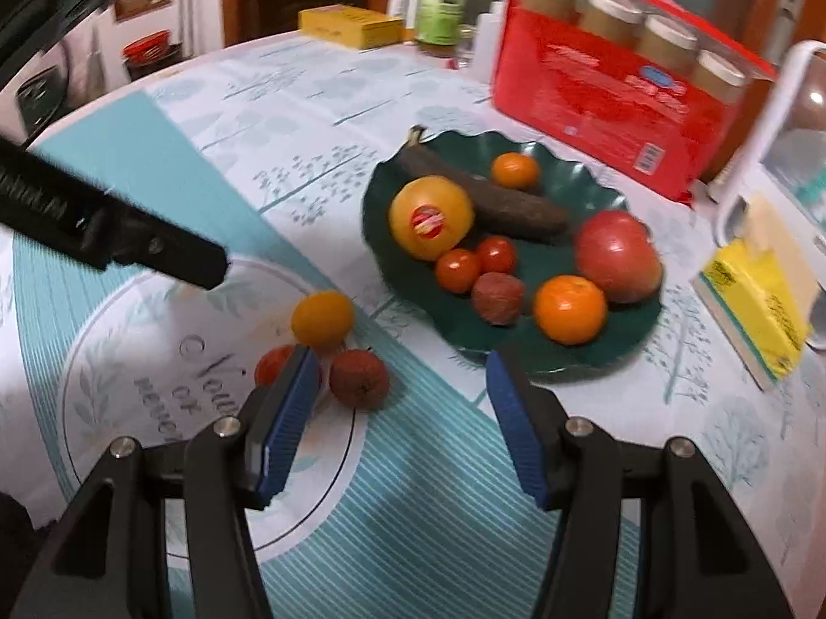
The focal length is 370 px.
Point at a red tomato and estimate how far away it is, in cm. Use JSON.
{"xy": [497, 252], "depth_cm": 23.6}
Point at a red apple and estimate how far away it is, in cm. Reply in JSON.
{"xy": [615, 252], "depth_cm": 21.0}
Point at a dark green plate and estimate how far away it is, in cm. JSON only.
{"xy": [568, 184], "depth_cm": 32.6}
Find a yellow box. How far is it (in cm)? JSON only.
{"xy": [350, 26], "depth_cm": 55.1}
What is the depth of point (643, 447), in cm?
6.9
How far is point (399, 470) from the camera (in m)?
0.17
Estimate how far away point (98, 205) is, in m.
0.07
